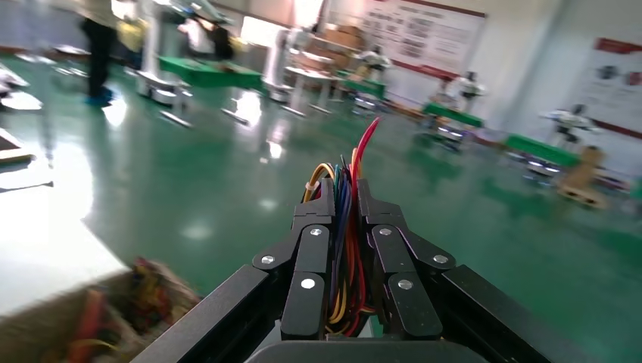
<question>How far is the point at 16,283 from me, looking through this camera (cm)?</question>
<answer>67.2 centimeters</answer>
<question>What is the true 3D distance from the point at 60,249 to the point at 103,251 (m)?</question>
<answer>0.090 meters</answer>
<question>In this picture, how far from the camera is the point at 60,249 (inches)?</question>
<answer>30.6 inches</answer>
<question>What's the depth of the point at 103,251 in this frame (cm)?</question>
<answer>80.0 centimeters</answer>
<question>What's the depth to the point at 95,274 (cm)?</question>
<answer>73.2 centimeters</answer>
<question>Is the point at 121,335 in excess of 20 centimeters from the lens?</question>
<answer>yes</answer>
